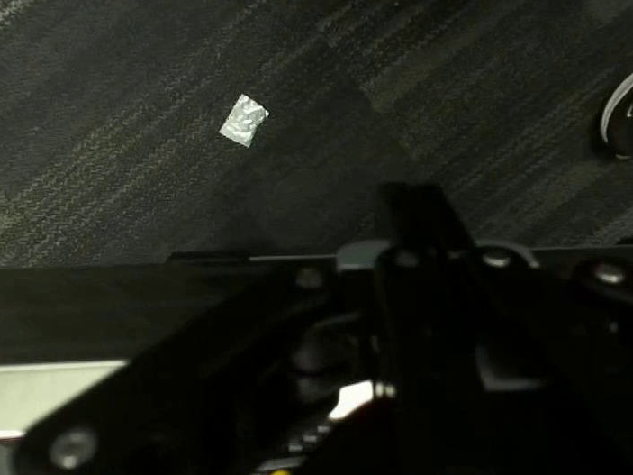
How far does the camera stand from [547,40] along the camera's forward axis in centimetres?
92.9

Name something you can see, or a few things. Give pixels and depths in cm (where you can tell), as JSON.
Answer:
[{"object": "black linkage", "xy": [172, 403]}, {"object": "carpet", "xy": [55, 96], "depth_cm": 93.5}]

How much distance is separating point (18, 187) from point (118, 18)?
0.952ft

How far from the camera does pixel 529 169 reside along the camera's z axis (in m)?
0.982

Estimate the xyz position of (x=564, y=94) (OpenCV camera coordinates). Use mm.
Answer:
(363, -210, 951)

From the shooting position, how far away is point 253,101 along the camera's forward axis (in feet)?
3.096

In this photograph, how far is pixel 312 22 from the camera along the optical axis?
91.4 cm

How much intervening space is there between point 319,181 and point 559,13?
42.0 centimetres

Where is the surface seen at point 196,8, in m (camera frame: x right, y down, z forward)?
(-0.167, -0.320, 0.904)

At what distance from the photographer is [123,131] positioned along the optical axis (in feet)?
3.122

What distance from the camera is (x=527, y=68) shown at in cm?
93.9

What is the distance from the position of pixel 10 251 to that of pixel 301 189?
1.478 ft

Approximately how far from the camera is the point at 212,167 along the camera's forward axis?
0.971 metres

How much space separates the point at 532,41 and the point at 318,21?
309 mm

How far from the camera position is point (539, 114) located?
958 mm
